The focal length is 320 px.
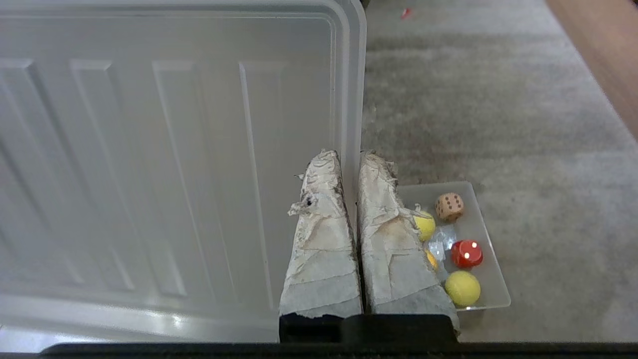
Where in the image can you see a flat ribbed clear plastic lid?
[165, 164]

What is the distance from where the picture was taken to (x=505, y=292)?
0.604m

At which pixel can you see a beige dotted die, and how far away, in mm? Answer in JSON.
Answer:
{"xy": [449, 206], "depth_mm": 709}

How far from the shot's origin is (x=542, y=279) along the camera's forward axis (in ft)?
2.251

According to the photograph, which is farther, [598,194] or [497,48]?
[497,48]

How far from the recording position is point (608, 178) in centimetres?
80.8

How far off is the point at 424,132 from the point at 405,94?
0.481ft

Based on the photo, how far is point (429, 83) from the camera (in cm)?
97.4

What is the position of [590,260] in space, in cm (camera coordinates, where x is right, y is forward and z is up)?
(59.9, 70.7, -17.3)

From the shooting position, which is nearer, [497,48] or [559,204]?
[559,204]

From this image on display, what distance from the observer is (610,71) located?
990 mm

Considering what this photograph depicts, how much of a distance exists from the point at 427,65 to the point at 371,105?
0.256 meters

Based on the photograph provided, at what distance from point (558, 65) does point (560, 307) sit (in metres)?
0.759

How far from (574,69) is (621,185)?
0.412 m

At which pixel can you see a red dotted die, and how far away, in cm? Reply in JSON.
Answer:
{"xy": [467, 253], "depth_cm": 65.8}

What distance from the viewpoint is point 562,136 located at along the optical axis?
2.844ft

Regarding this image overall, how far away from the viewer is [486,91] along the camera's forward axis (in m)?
0.950

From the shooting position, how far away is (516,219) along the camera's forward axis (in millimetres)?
750

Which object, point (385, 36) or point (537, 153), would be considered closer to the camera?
point (537, 153)

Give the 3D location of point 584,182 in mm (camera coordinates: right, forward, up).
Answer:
(666, 801, 0)
